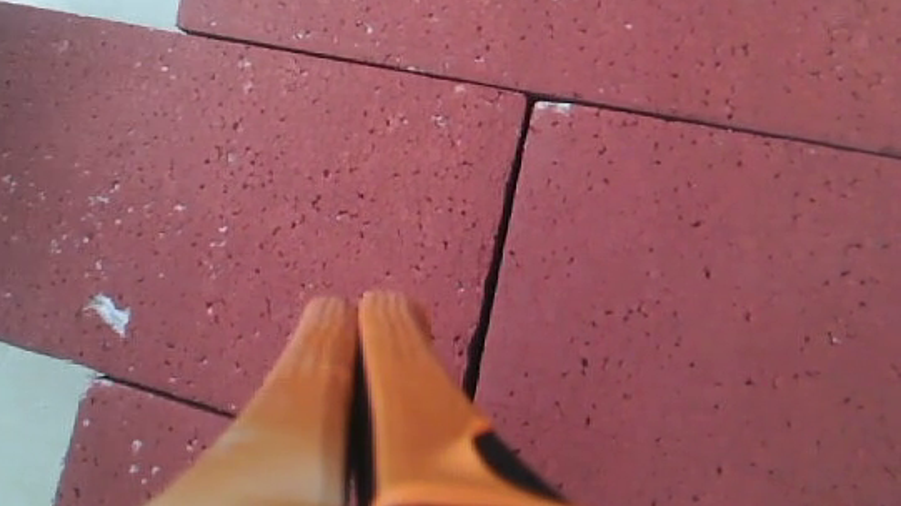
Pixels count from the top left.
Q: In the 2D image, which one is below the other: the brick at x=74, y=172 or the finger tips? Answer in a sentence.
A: The finger tips appear below the brick at x=74, y=172 in the 2D image.
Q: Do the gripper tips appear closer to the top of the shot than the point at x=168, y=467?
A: Yes.
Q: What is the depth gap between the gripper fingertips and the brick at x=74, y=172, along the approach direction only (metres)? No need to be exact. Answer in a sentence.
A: Looking down the gripper's axis, the fingertips are behind the brick at x=74, y=172 by 0.17 m.
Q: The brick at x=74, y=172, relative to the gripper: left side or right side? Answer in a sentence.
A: To reach the brick at x=74, y=172, the hand has to go left.
